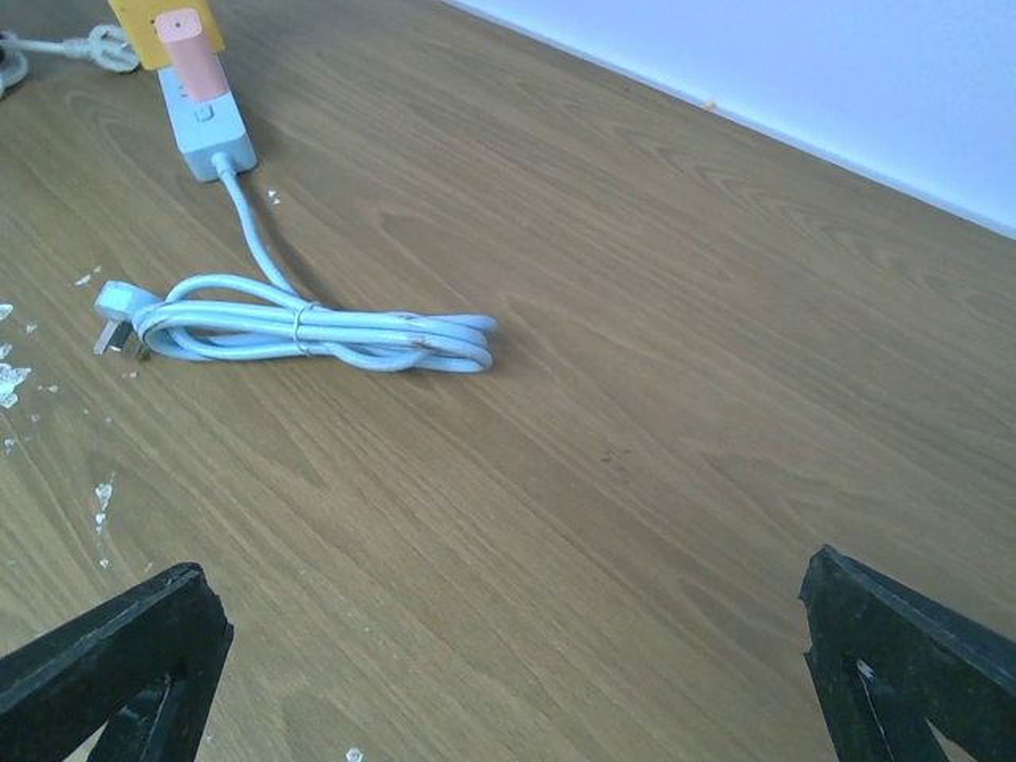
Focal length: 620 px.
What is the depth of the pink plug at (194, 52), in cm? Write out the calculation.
True span ≈ 2.8 cm
Opposite edges: (171, 63), (211, 46)
Span in the image = √((211 − 171)² + (63 − 46)²) = 43 px
Depth = focal length × true span ÷ span in the image = 620 × 2.8 ÷ 43 = 40.4 cm
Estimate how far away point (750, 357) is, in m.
0.32
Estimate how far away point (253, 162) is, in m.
0.42
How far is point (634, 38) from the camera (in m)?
0.48
